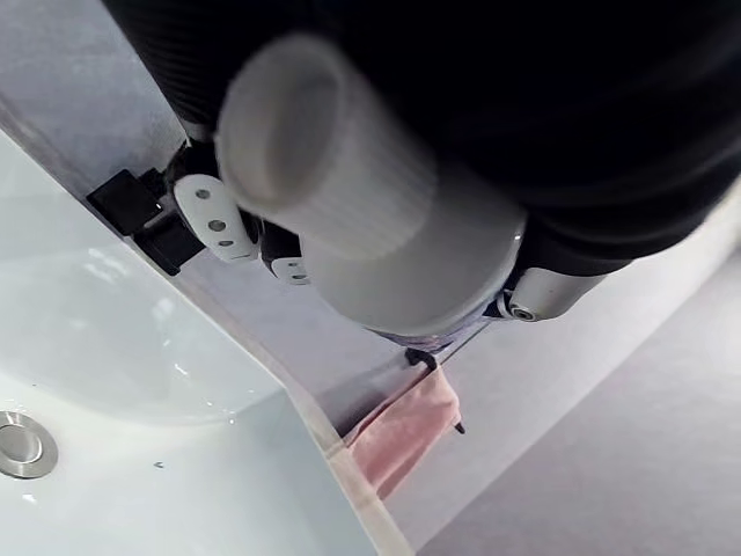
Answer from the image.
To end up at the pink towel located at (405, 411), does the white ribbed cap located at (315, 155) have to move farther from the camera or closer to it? Farther.
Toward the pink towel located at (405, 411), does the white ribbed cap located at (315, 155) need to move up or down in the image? Down.
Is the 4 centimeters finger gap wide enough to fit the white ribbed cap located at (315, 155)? Yes.
